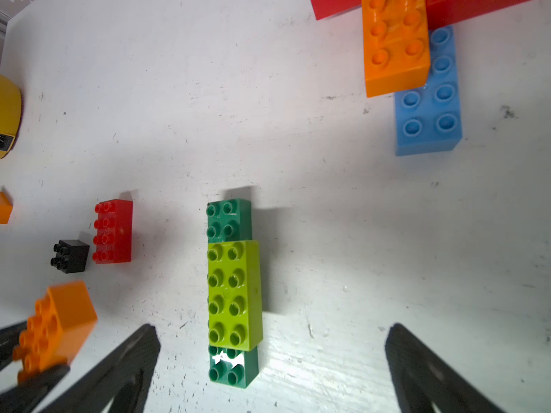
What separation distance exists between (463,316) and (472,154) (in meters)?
0.088

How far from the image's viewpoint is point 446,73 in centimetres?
12.8

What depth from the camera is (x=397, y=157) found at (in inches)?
6.15

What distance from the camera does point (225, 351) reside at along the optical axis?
0.561 feet

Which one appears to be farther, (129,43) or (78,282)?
(129,43)

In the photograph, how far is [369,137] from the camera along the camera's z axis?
16.5cm

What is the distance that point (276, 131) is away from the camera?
196 mm

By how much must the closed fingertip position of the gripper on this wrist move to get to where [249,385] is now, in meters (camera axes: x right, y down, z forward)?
(-0.019, 0.081, 0.087)

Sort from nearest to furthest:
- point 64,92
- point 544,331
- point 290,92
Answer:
point 544,331 < point 290,92 < point 64,92

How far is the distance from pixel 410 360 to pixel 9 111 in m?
0.644

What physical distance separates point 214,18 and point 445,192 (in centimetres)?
26.2

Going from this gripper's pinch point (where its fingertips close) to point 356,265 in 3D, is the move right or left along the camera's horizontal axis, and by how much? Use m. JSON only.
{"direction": "right", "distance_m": 0.057}

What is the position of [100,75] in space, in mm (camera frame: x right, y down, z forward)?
(-249, -174, 322)

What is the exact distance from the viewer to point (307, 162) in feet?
0.595

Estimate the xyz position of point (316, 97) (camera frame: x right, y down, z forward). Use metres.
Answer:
(0.033, -0.081, 0.184)

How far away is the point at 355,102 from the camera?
171 millimetres

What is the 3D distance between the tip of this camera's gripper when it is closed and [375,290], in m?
0.088

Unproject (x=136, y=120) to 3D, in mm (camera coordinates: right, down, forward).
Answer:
(-168, -98, 276)

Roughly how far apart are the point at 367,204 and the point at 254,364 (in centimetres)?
13.8

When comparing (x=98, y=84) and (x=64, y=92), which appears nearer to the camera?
(x=98, y=84)

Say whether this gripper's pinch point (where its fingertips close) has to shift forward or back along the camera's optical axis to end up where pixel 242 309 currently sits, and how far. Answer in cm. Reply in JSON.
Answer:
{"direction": "forward", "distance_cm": 5.1}

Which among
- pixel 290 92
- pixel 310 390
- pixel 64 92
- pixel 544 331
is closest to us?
pixel 544 331

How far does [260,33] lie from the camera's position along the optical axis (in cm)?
21.4

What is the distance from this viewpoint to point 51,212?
0.338m

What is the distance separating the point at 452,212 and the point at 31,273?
1.719ft

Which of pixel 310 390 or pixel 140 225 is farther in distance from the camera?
pixel 140 225
